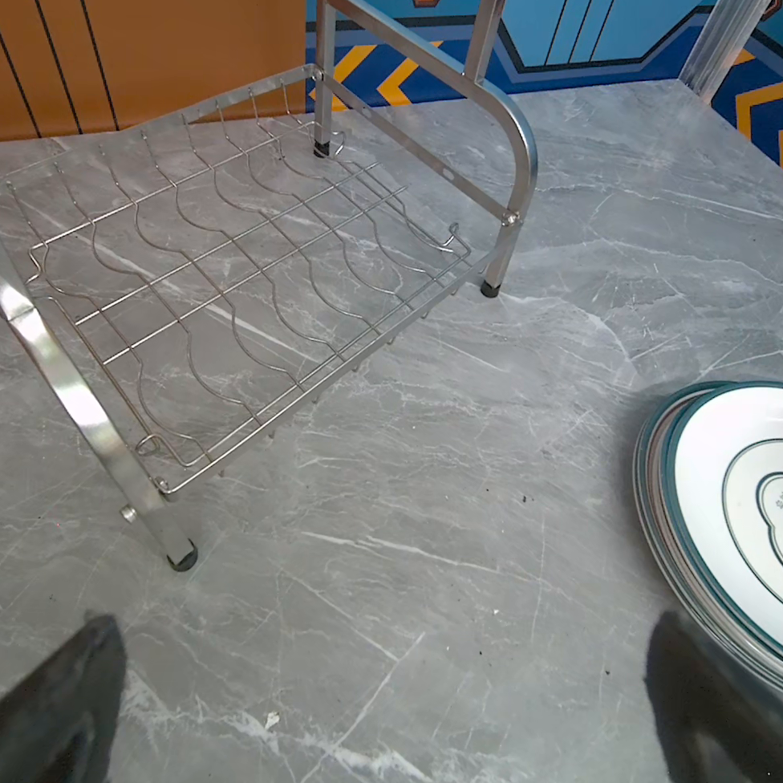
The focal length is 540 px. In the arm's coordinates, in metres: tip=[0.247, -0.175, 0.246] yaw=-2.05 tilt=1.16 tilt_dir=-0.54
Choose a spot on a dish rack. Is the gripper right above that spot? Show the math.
Dish rack: pixel (202, 260)
Going straight down, the gripper lands at: (316, 755)
Error right in the picture ≈ -0.120 m
Error up in the picture ≈ 0.317 m
Picture right, in the arm's axes = (cos(yaw), sin(yaw)) = (cos(-2.05), sin(-2.05)) = (-0.461, -0.887)
Picture up, in the arm's axes = (-sin(yaw), cos(yaw)) = (0.887, -0.461)
Move = error right × picture right + error up × picture up = -0.120 × (-0.461, -0.887) + 0.317 × (0.887, -0.461) = (0.336, -0.040) m
Target = tip + move = (0.247, -0.175) + (0.336, -0.040) = (0.583, -0.215) m
Distance to move = √(0.336² + (-0.040)²) = 0.338 m
Lined up (within 0.02 m)? 0.338 ≥ 0.02, so no
